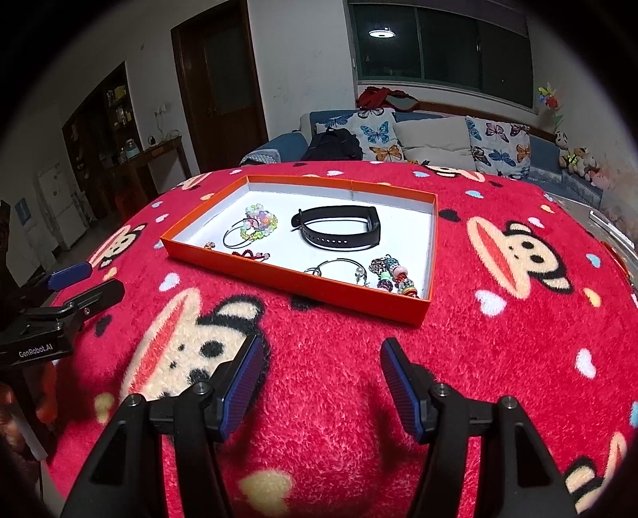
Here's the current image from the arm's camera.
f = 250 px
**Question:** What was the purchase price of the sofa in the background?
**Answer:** The purchase price of the sofa cannot be determined from the photo.

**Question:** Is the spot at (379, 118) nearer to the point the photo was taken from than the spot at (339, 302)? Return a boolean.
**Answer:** false

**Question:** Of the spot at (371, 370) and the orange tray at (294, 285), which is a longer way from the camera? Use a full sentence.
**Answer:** Ranking the spot at (371, 370) and the orange tray at (294, 285) by depth, the farther comes out as the orange tray at (294, 285).

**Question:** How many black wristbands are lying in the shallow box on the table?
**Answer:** There is one black wristband in the box.

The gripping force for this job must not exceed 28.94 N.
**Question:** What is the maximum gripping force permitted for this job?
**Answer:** The maximum permitted gripping force is 28.94 N.

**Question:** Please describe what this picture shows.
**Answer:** The picture shows a shallow orange-rimmed box holding bracelets and other small accessories on a red fleecy cover with cartoon animal faces, with black gripper jaws in the foreground and a blue sofa with cushions behind.

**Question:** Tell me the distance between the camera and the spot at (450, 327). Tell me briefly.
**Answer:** The spot at (450, 327) is at a depth of 6.6 inches.

